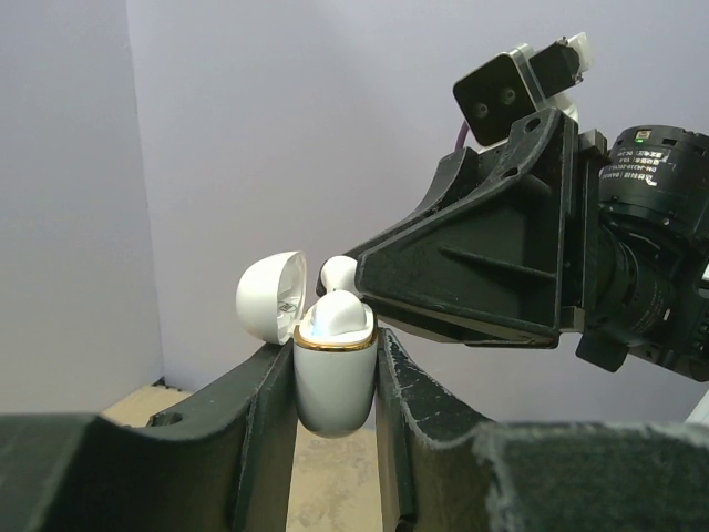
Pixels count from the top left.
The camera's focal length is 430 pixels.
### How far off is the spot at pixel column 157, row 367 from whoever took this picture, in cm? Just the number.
86.3

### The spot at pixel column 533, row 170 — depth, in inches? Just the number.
7.0

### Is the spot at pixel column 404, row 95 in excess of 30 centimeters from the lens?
yes

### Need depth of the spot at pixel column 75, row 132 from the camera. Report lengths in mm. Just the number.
639

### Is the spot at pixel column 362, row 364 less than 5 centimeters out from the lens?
no

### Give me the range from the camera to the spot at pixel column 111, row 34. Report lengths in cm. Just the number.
67.6

